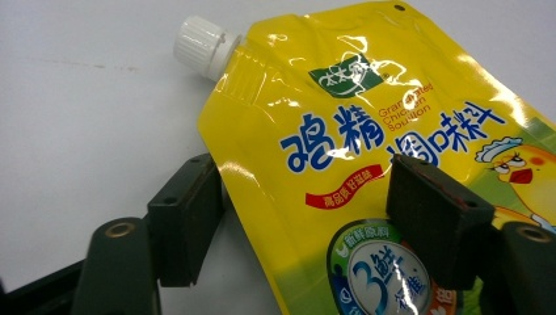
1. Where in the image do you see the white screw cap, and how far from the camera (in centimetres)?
column 199, row 45, 11.0 centimetres
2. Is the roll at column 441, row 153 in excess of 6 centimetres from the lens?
can't see any roll
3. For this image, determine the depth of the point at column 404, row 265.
approximately 9.2 centimetres
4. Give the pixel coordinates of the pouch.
column 366, row 151
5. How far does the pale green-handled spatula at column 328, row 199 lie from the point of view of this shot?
pale green-handled spatula not visible
